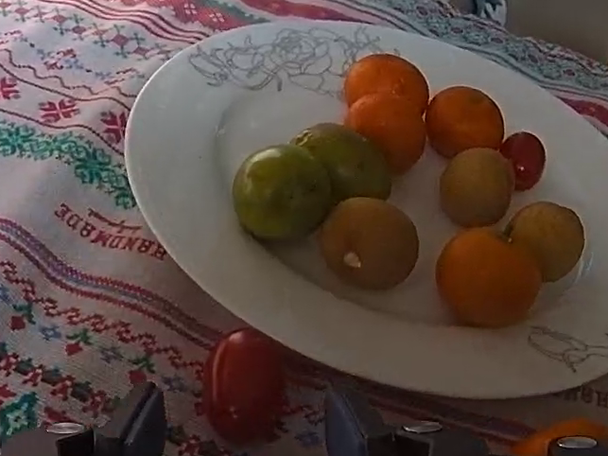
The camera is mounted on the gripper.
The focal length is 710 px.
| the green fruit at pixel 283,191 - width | 2.9 cm. |
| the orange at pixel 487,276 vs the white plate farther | The white plate. |
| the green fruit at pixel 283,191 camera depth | 20.2 cm. |
